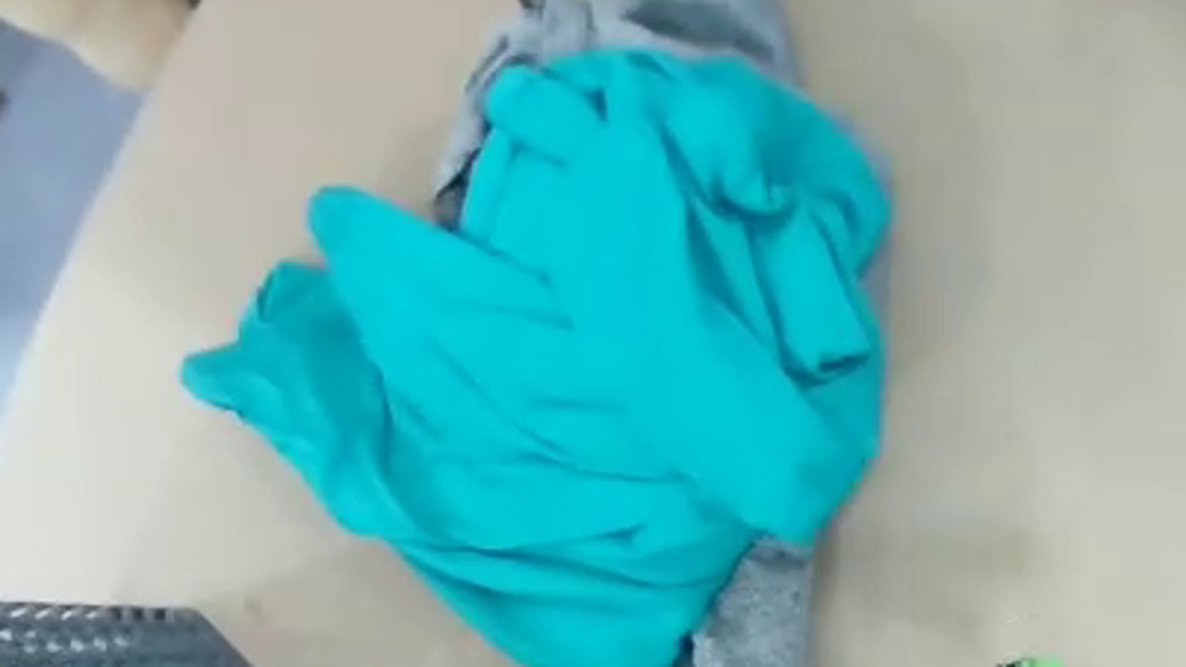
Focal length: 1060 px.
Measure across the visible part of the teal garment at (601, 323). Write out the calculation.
Physical size ≈ 18.4 cm
Edge pixels: (410, 562), (790, 88)
Size in pixels = √((790 − 410)² + (562 − 88)²) = 608 px
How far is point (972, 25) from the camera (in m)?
0.336
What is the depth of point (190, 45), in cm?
43.5
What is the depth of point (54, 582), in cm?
42.6
